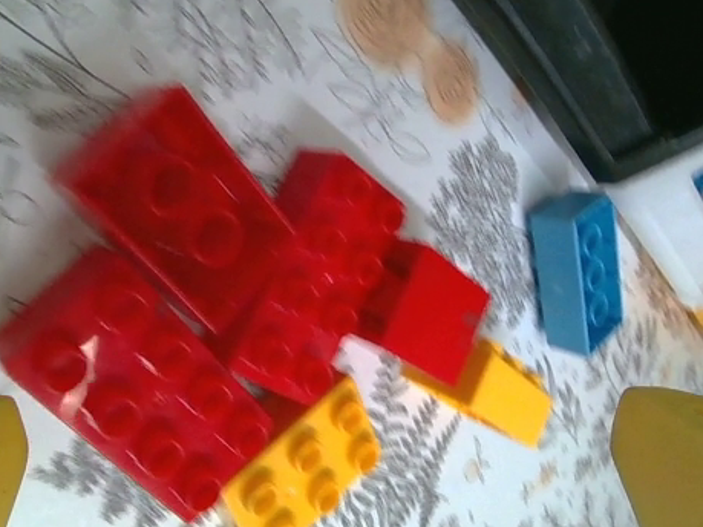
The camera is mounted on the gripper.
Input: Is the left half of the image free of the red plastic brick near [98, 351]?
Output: no
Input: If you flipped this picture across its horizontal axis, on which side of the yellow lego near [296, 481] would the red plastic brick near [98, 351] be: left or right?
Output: left
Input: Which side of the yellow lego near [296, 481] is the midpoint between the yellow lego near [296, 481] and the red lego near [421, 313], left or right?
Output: right
